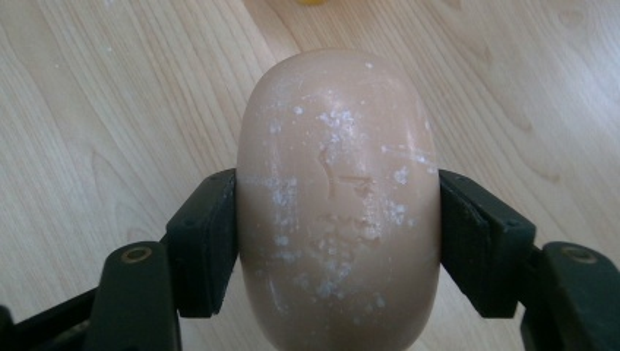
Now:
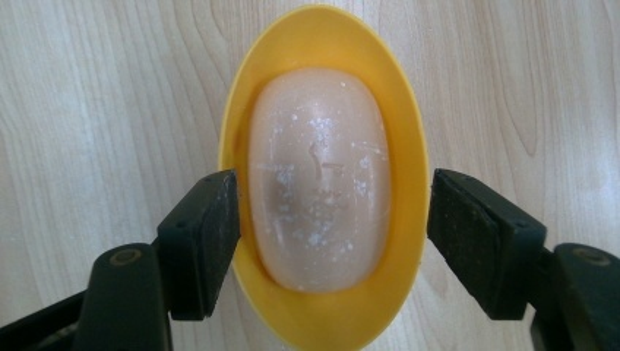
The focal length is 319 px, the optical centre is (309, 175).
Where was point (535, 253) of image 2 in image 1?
on the gripper
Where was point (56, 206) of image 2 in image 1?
[87, 28]
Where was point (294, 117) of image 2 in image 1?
moved
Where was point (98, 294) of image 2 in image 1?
on the gripper
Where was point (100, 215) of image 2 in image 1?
[129, 24]
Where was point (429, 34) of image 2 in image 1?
out of view
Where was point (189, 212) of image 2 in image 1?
on the gripper
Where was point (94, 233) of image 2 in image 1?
[128, 41]
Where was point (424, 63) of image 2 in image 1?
out of view
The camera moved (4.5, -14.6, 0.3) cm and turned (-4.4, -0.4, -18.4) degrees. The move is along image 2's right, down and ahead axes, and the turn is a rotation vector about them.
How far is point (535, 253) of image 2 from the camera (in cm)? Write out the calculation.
Same point in image 1: it moves with the camera, so can't triangulate
Depth ≈ 6.4 cm
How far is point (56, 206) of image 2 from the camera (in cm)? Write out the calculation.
Same point in image 1: (87, 28)
Lens distortion: small
With the camera's turn undone = (87, 28) rotated by (4.4, 0.4, 18.4) degrees = (144, -68)
Disparity in y = -68 - 206 = -274 px
Pixels from centre = -68 - 175 = -243 px
Depth = (focal length * move down - pixels from centre * move ahead) / disparity = (319 * (-14.6) - (-243) * 0.3) / (-274) = (-4657.4 - (-72.9)) / (-274) = -4584.5 / (-274) = 16.7 cm
